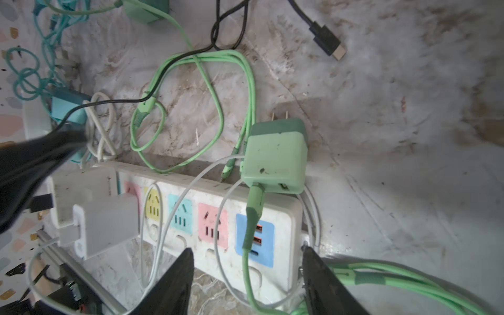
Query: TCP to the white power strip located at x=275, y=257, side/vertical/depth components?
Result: Looks like 2 cm to the right, 3 cm down and 2 cm forward.
